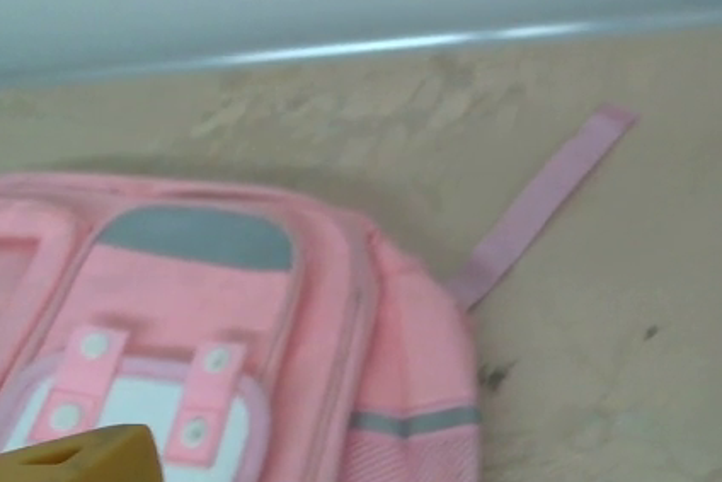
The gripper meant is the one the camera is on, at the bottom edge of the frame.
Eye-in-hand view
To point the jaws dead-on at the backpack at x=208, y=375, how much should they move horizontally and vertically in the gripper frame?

left by 11.6 centimetres, down by 12.8 centimetres

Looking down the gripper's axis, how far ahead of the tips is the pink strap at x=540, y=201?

33.2 centimetres

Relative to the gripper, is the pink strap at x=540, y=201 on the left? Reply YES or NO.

NO

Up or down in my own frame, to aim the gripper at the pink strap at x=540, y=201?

down

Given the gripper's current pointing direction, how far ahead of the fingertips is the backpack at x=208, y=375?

16.8 centimetres

